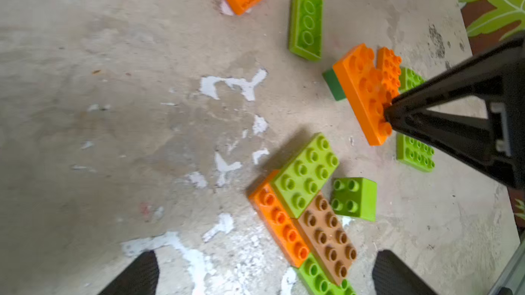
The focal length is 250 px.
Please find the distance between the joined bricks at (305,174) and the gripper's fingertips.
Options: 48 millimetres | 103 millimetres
103 millimetres
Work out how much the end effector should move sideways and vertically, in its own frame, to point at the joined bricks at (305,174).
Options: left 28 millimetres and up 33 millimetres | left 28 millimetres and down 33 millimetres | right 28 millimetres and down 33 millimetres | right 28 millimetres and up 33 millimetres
right 28 millimetres and down 33 millimetres
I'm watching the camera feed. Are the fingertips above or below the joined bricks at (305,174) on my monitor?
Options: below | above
below
